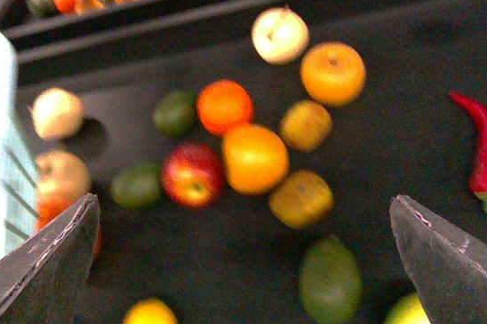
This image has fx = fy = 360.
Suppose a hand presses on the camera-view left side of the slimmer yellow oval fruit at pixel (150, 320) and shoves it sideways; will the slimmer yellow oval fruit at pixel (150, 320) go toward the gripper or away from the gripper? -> toward the gripper
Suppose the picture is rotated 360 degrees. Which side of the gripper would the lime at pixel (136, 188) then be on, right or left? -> left
